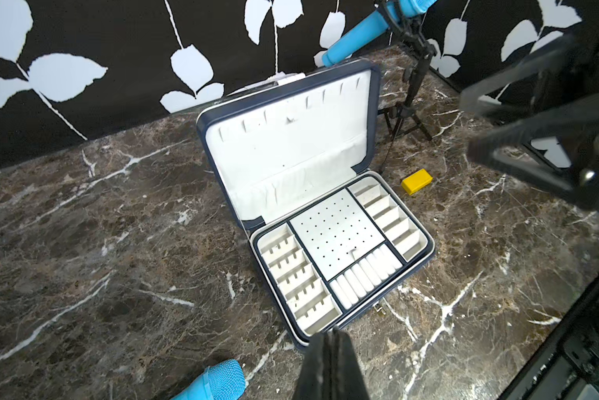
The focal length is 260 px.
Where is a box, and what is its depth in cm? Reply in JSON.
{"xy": [338, 242], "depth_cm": 37.6}
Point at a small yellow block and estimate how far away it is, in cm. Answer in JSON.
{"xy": [416, 181], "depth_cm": 52.2}
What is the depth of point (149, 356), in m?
0.342
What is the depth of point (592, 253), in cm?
48.3
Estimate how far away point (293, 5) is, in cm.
57.9
